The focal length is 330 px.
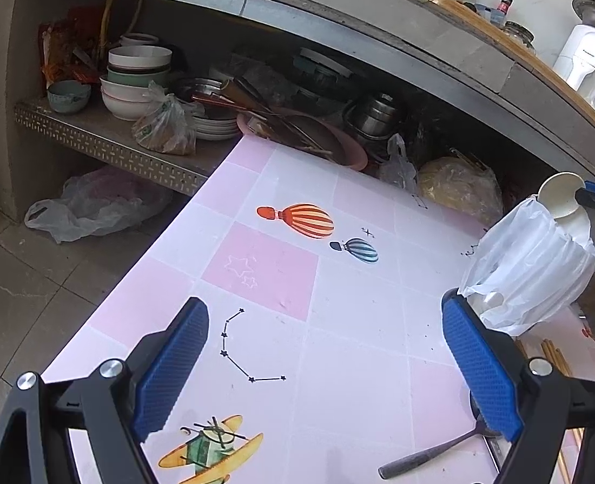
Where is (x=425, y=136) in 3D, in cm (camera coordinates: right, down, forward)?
(34.4, -28.1, 81.5)

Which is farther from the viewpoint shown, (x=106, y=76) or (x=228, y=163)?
(x=106, y=76)

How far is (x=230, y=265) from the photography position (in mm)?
305

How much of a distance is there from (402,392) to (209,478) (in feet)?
0.583

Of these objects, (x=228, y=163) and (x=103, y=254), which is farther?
(x=103, y=254)

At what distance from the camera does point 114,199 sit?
87.2 cm

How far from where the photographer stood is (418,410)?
9.63 inches

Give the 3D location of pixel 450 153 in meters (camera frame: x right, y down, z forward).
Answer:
(0.362, -0.207, 0.708)

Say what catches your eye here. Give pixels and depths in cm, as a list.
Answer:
- metal spoon (432, 454): 20.9 cm
- bag (530, 270): 24.5 cm

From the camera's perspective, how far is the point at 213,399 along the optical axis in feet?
0.645

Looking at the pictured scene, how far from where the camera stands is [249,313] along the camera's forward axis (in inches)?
10.64

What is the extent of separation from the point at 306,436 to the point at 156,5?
1.165 m

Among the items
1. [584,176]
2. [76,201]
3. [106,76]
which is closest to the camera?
[584,176]

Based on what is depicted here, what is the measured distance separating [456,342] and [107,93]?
2.492 ft

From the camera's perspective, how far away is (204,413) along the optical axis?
184 millimetres

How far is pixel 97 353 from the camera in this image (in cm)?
18.0

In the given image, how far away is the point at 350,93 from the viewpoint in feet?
2.705

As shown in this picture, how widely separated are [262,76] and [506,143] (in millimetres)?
760
